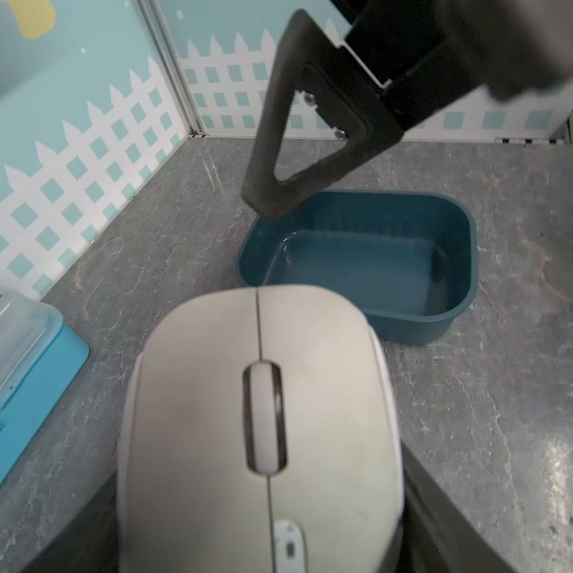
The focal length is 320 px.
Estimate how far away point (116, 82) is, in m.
0.62
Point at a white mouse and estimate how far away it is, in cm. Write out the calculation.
Position in the image: (223, 468)
Edge pixels: (122, 429), (397, 429)
Span in pixels = 397 - 122 = 275 px
Actual span ≈ 5.3 cm
Depth = focal length · actual span / span in pixels = 320 · 5.3 / 275 = 6.2 cm
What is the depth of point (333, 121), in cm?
14.5
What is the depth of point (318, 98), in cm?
14.1
